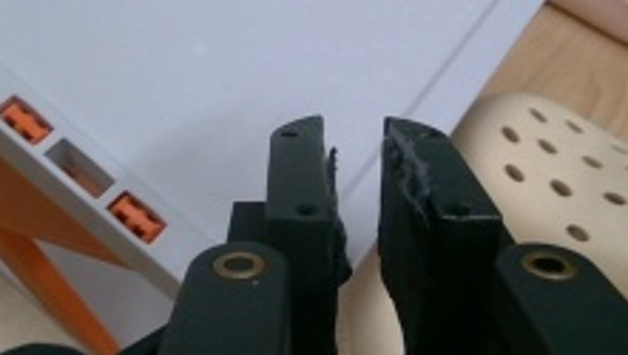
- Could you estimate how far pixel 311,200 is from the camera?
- About 8.0cm from the camera.
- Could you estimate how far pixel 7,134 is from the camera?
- About 10.4cm from the camera.
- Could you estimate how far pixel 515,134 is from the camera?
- About 28.0cm from the camera.
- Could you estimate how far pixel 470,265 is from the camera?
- About 7.9cm from the camera.
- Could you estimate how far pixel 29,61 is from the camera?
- About 11.2cm from the camera.
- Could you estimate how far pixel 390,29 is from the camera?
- About 14.1cm from the camera.
